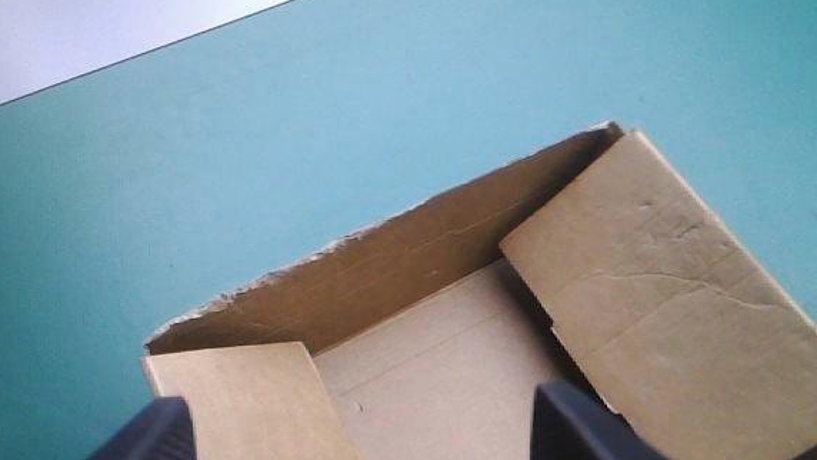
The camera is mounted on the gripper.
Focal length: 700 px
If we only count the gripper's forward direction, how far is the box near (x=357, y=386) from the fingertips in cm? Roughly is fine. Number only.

27

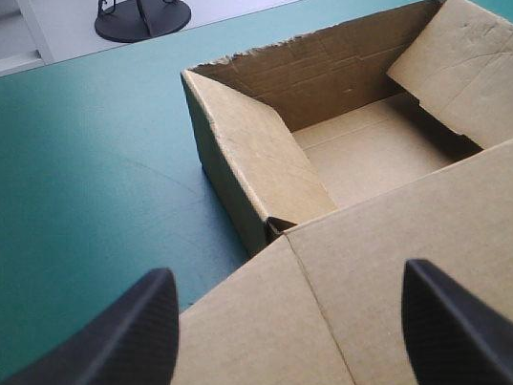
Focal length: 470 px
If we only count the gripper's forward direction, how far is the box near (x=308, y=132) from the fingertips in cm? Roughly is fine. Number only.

37

